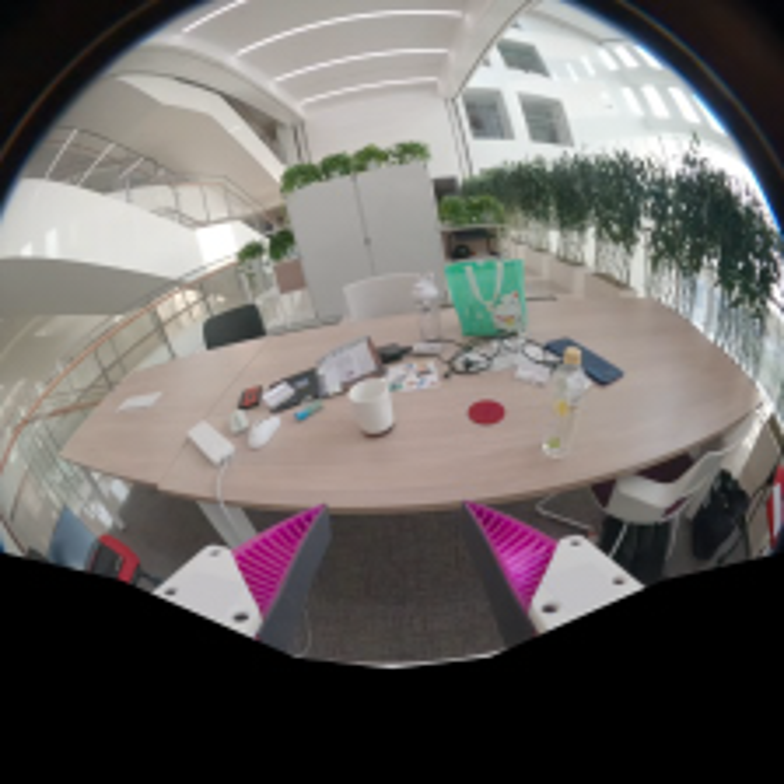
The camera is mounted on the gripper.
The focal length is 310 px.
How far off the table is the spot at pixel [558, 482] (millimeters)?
0 mm
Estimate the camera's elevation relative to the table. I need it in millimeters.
459 mm
